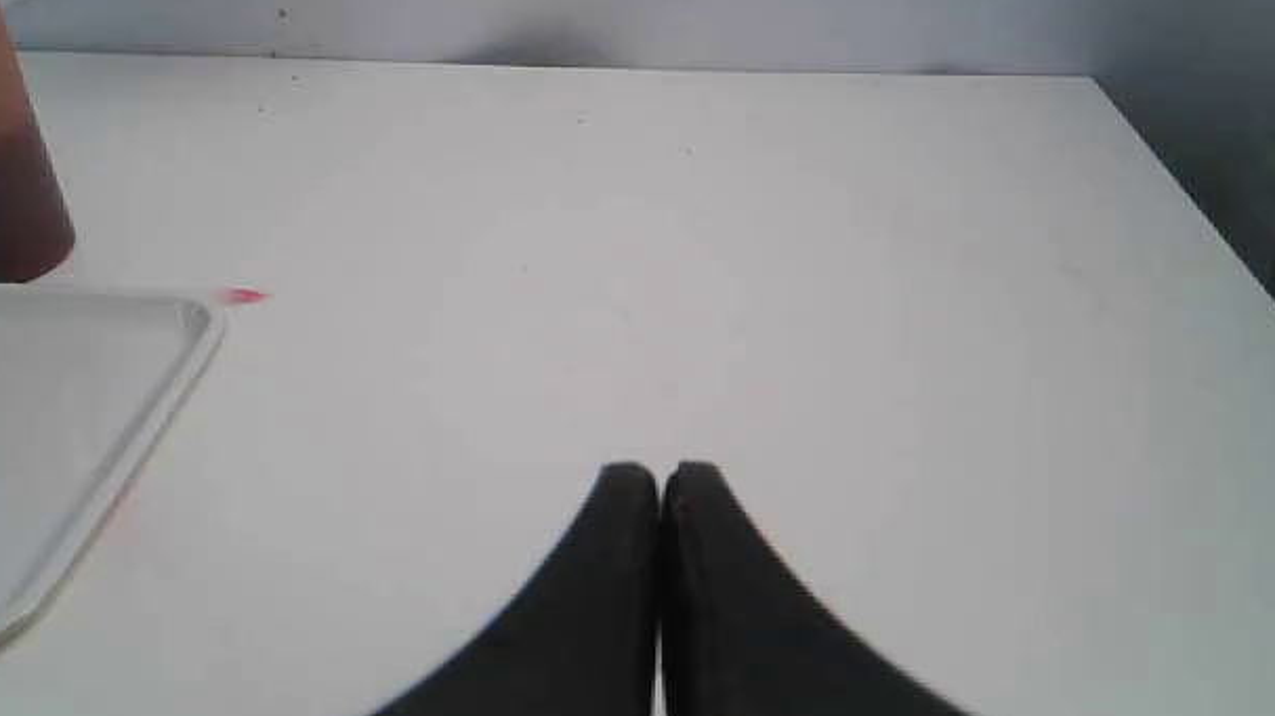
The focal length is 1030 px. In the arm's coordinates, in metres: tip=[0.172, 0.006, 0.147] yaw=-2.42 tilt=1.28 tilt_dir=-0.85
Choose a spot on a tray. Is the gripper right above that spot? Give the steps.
Tray: at (80, 429)
Going straight down, the gripper lands: below the picture
Error right in the picture ≈ -0.210 m
Error up in the picture ≈ 0.210 m
Picture right, in the arm's axes = (cos(yaw), sin(yaw)) = (cos(-2.42), sin(-2.42)) = (-0.751, -0.661)
Picture up, in the arm's axes = (-sin(yaw), cos(yaw)) = (0.661, -0.751)
Move = error right × picture right + error up × picture up = -0.210 × (-0.751, -0.661) + 0.210 × (0.661, -0.751) = (0.297, -0.019) m
Goal = tip + move = (0.172, 0.006) + (0.297, -0.019) = (0.469, -0.013) m
Length of the move = √(0.297² + (-0.019)²) = 0.298 m
Lined up (within 0.02 m)? 0.298 ≥ 0.02, so no
